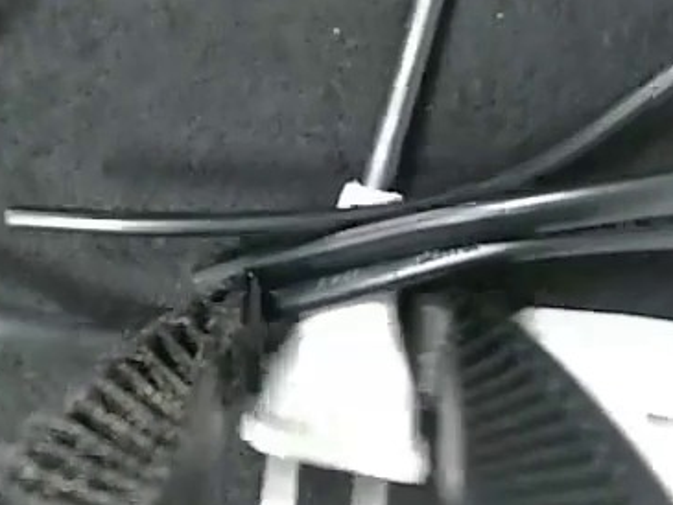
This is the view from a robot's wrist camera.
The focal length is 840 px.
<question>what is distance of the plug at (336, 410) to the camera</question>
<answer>11.9 centimetres</answer>
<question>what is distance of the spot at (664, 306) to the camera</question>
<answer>12.5 centimetres</answer>
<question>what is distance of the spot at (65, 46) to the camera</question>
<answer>12.6 centimetres</answer>
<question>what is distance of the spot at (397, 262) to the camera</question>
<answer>12.1 centimetres</answer>
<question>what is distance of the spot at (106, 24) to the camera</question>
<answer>12.4 centimetres</answer>
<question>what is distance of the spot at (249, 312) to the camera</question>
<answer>12.0 centimetres</answer>
